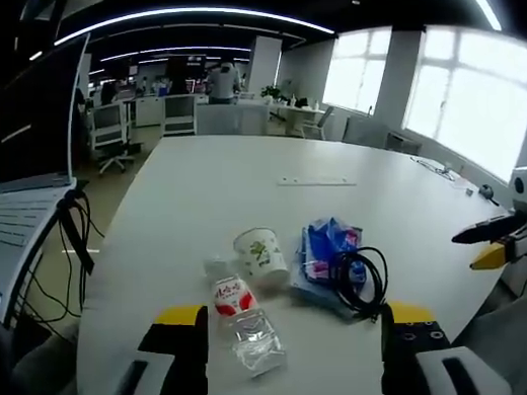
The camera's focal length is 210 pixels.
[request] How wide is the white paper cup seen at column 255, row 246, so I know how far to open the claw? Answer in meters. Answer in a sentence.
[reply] In reality, the white paper cup seen at column 255, row 246 is 0.058m wide.
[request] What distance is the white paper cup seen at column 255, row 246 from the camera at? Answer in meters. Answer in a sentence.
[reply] From where the picture was taken, the white paper cup seen at column 255, row 246 is about 0.308m away.
